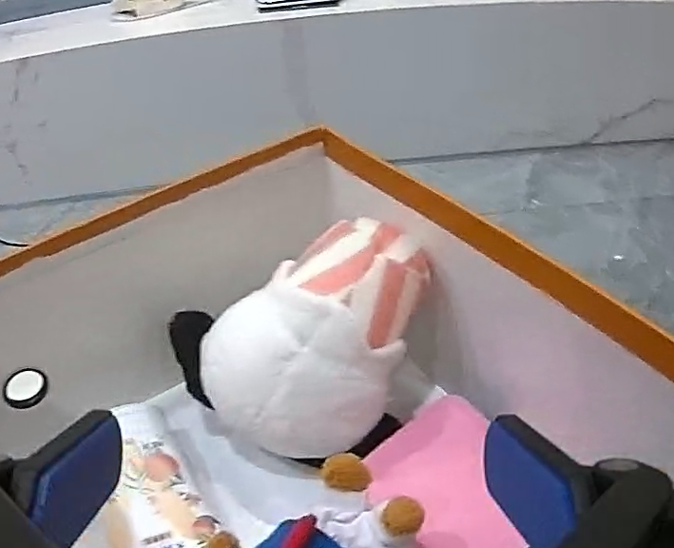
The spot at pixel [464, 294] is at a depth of 307 millimeters.
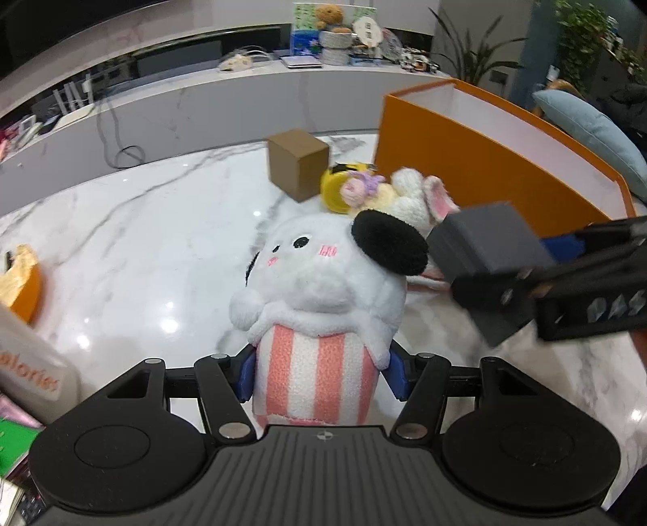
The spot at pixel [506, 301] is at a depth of 116 millimeters.
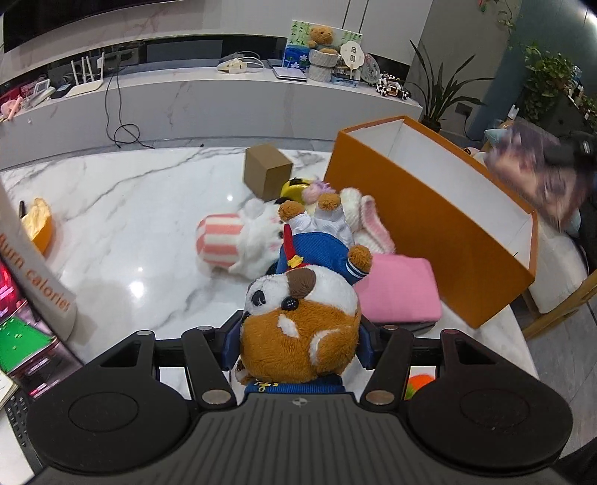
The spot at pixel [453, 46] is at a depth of 1224 millimeters.
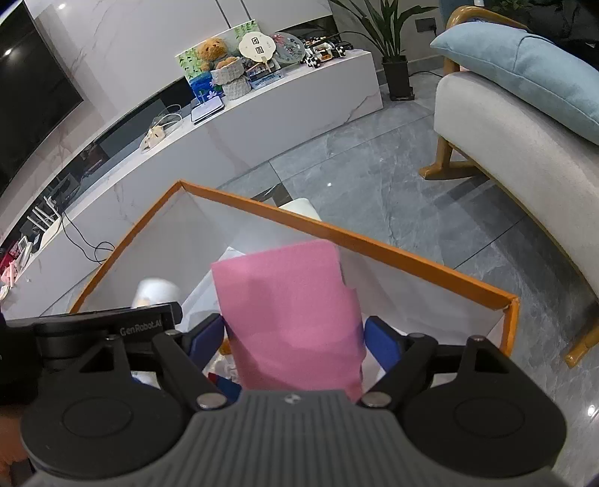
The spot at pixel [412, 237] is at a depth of 753 millimeters.
